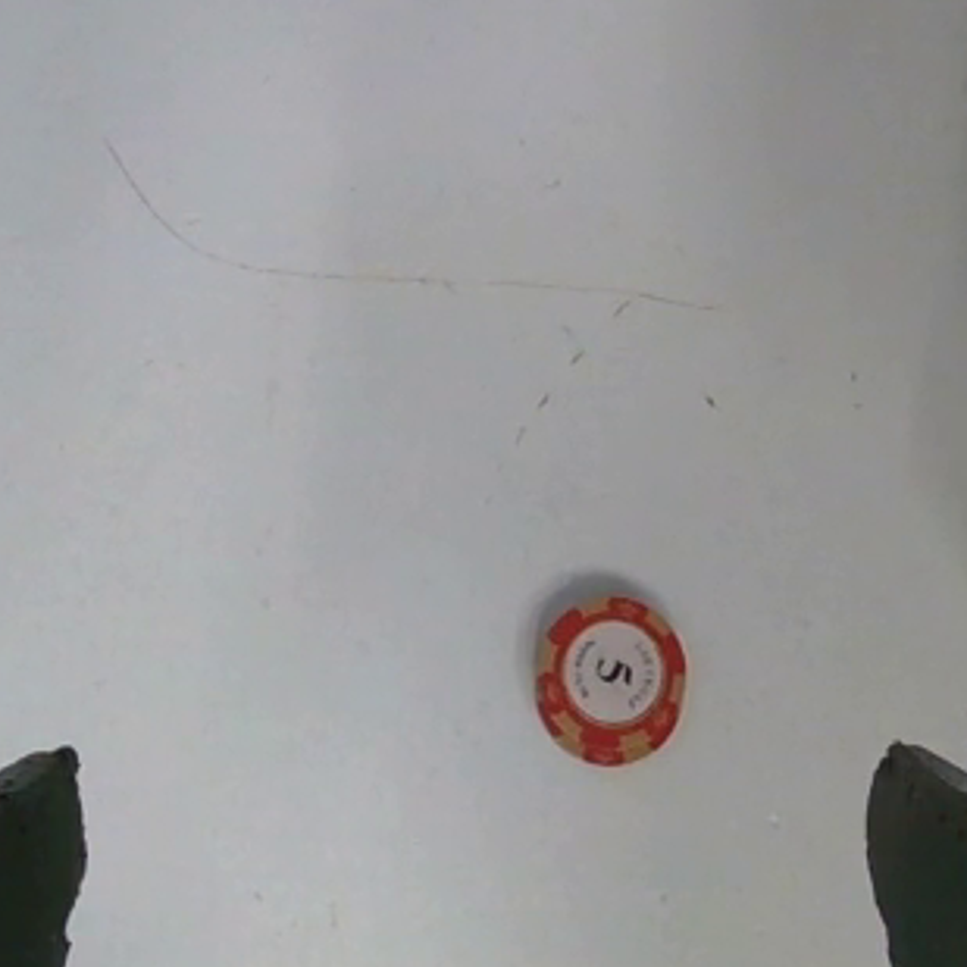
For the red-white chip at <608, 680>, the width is 39 mm.
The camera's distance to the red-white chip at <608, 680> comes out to 352 mm.
